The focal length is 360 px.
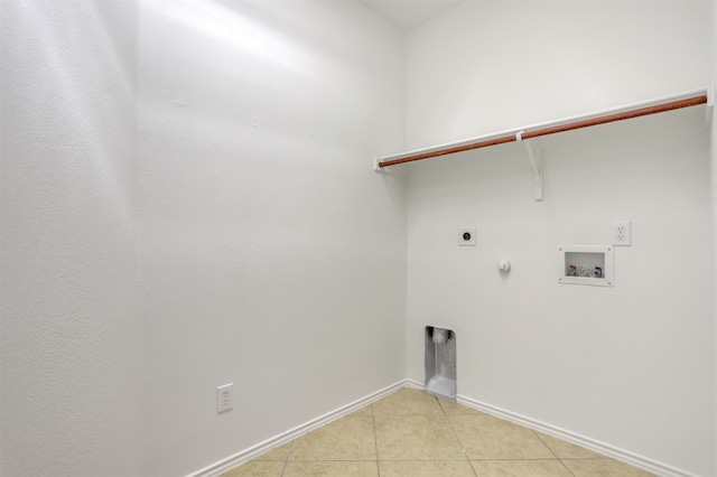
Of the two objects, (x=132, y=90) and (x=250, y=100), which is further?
(x=250, y=100)

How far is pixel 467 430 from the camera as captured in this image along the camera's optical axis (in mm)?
1817

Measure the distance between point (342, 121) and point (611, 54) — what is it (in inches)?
50.7

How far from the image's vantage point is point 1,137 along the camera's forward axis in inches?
40.5

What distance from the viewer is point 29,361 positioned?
3.51 feet

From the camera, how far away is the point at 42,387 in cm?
109

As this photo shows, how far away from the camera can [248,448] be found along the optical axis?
158cm

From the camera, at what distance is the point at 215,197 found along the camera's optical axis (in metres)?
1.49

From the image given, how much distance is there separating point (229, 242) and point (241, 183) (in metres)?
0.26

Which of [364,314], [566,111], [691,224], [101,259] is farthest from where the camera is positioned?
[364,314]

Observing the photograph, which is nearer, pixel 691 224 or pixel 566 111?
pixel 691 224

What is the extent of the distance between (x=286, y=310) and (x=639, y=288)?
1553mm

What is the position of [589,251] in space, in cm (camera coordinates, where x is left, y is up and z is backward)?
(-106, -6, -166)

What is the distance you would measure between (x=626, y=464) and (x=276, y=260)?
1.76 meters

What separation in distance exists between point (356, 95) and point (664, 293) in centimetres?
175

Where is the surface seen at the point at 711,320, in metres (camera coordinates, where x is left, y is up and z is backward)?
(-1.33, -0.31, -1.37)

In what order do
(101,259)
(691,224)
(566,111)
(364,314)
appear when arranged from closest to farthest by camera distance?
(101,259) < (691,224) < (566,111) < (364,314)

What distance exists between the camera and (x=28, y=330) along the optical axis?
1069 millimetres

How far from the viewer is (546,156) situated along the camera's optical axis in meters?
1.80

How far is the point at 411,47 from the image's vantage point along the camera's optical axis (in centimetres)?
239

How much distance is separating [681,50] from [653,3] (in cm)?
24

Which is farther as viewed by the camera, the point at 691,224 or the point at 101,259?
the point at 691,224

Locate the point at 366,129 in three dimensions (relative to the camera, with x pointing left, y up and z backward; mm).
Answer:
(-50, 646, -2145)
